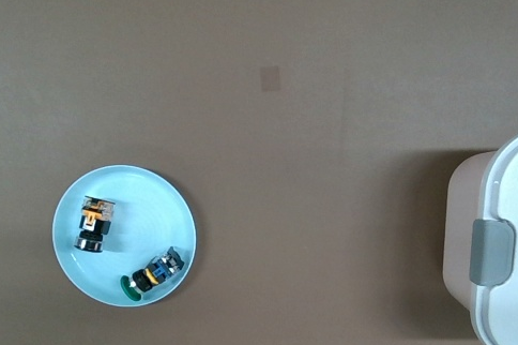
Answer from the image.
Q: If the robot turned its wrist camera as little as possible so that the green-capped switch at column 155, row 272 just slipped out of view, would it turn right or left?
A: Right
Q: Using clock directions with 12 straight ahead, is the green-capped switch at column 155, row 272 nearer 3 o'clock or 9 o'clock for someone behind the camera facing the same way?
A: 9 o'clock
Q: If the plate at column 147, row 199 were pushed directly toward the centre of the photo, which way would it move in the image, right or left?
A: Right
